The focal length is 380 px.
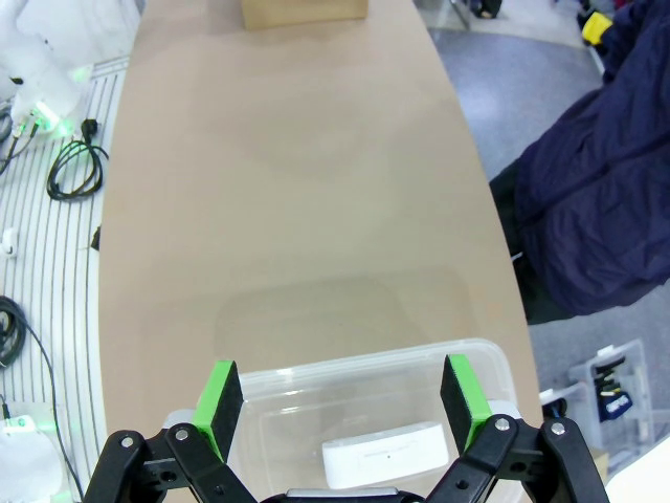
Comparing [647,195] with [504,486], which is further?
[647,195]

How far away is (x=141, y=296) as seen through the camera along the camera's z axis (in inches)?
18.84

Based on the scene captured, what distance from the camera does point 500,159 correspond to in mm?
1670

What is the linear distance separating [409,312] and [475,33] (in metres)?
2.191

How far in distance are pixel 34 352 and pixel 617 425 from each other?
2039mm

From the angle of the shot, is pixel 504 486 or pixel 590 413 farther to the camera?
pixel 590 413

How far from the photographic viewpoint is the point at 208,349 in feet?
1.517

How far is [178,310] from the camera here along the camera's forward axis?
475mm

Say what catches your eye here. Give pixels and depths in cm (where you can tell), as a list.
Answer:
- unwrapped clock (382,460): 36.0 cm
- clear plastic bin (474,358)

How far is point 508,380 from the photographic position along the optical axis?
0.363 meters

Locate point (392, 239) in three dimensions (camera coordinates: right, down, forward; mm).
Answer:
(78, -27, 518)

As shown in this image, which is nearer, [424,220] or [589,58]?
[424,220]

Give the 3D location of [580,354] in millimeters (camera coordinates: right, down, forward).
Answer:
(1036, 402, 1347)

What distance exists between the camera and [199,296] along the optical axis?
0.483m

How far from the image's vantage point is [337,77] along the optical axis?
0.602 m

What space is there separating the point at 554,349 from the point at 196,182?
57.18 inches

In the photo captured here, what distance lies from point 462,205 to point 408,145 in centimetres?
12.5

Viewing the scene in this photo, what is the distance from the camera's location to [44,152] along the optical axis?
2.278 feet
